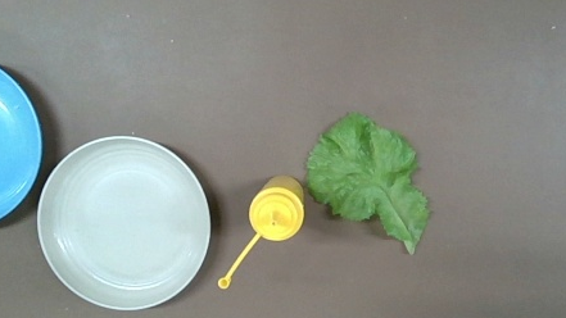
Question: What is wider in real life, the leaf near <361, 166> or the plate near <125, 227>?
Answer: plate

Question: Along the horizontal axis of the image, is the plate near <125, 227> left or right of the leaf?
Answer: left

Question: To be placed on the leaf, does the plate near <125, 227> have to go down or up in the frame?
Answer: up

